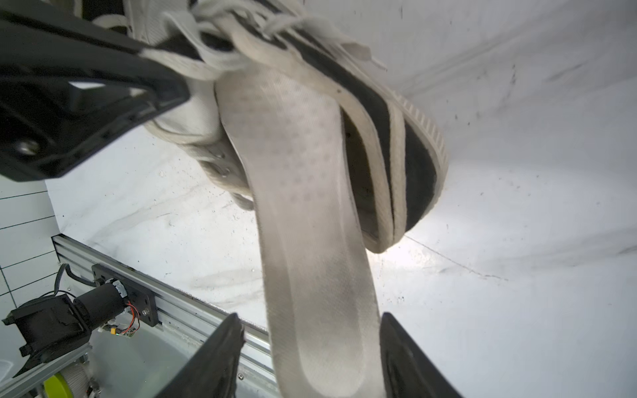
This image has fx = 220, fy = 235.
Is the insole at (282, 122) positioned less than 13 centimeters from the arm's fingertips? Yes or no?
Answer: yes
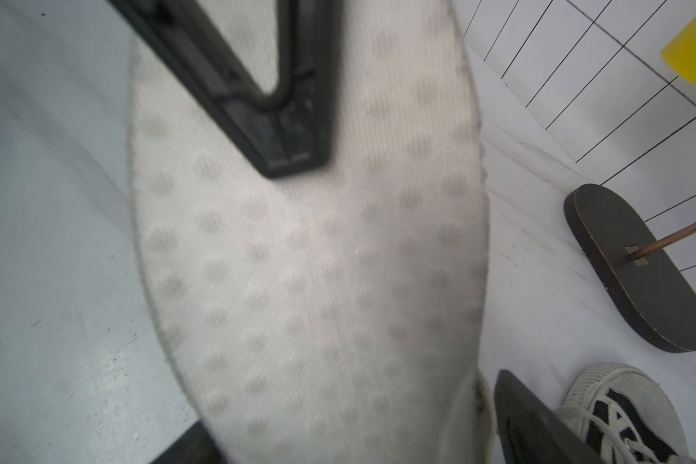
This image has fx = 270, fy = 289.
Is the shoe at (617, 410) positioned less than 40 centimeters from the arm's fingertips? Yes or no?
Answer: yes
